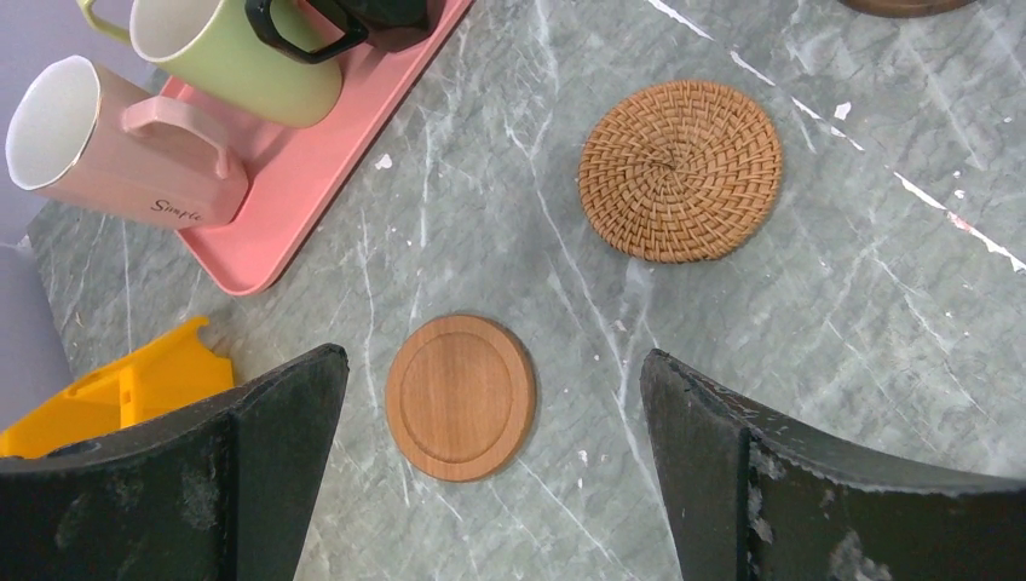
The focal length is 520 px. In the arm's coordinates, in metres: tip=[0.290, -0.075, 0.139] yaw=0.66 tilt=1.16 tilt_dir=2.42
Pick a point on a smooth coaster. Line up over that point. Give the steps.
Smooth coaster: at (461, 375)
Spot straight below the gripper: (598, 384)
Error right in the picture ≈ -0.073 m
Error up in the picture ≈ 0.006 m
Picture right, in the arm's axes = (cos(yaw), sin(yaw)) = (cos(0.66), sin(0.66)) = (0.790, 0.613)
Picture up, in the arm's axes = (-sin(yaw), cos(yaw)) = (-0.613, 0.790)
Move = error right × picture right + error up × picture up = -0.073 × (0.790, 0.613) + 0.006 × (-0.613, 0.790) = (-0.061, -0.040) m
New position = tip + move = (0.290, -0.075) + (-0.061, -0.040) = (0.229, -0.115) m
Distance to move = √((-0.061)² + (-0.040)²) = 0.073 m
Lined up to begin with (within 0.02 m)? 0.073 ≥ 0.02, so no
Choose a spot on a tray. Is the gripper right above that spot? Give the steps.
Tray: at (300, 162)
Spot straight below the gripper: (598, 384)
Error right in the picture ≈ -0.207 m
Error up in the picture ≈ 0.158 m
Picture right, in the arm's axes = (cos(yaw), sin(yaw)) = (cos(0.66), sin(0.66)) = (0.790, 0.613)
Picture up, in the arm's axes = (-sin(yaw), cos(yaw)) = (-0.613, 0.790)
Move = error right × picture right + error up × picture up = -0.207 × (0.790, 0.613) + 0.158 × (-0.613, 0.790) = (-0.260, -0.002) m
New position = tip + move = (0.290, -0.075) + (-0.260, -0.002) = (0.030, -0.077) m
Distance to move = √((-0.260)² + (-0.002)²) = 0.260 m
Lined up (within 0.02 m)? 0.260 ≥ 0.02, so no
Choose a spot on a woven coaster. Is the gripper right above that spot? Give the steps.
Woven coaster: at (681, 148)
Spot straight below the gripper: (598, 384)
Error right in the picture ≈ 0.049 m
Error up in the picture ≈ 0.117 m
Picture right, in the arm's axes = (cos(yaw), sin(yaw)) = (cos(0.66), sin(0.66)) = (0.790, 0.613)
Picture up, in the arm's axes = (-sin(yaw), cos(yaw)) = (-0.613, 0.790)
Move = error right × picture right + error up × picture up = 0.049 × (0.790, 0.613) + 0.117 × (-0.613, 0.790) = (-0.033, 0.122) m
New position = tip + move = (0.290, -0.075) + (-0.033, 0.122) = (0.257, 0.047) m
Distance to move = √((-0.033)² + 0.122²) = 0.126 m
Lined up (within 0.02 m)? 0.126 ≥ 0.02, so no
